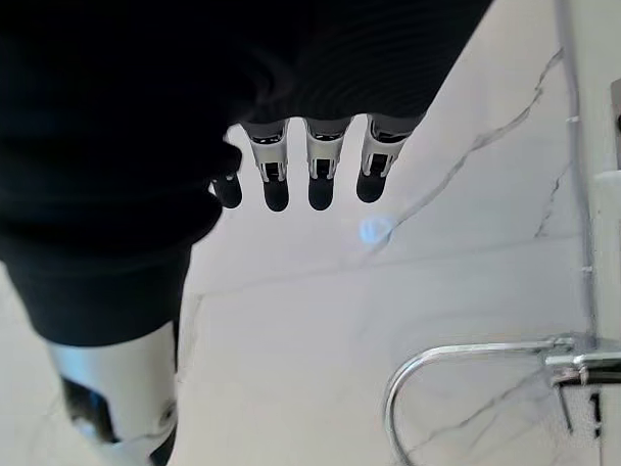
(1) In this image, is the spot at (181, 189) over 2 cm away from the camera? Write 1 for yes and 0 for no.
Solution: 1
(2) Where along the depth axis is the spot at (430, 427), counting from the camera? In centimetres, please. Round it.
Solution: 47 cm.
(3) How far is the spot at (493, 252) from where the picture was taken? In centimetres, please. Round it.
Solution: 47 cm.
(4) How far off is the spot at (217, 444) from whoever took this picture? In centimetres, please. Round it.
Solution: 49 cm.
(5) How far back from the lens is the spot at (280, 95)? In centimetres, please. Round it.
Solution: 9 cm.
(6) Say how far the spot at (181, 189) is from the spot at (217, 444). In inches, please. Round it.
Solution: 23 in.
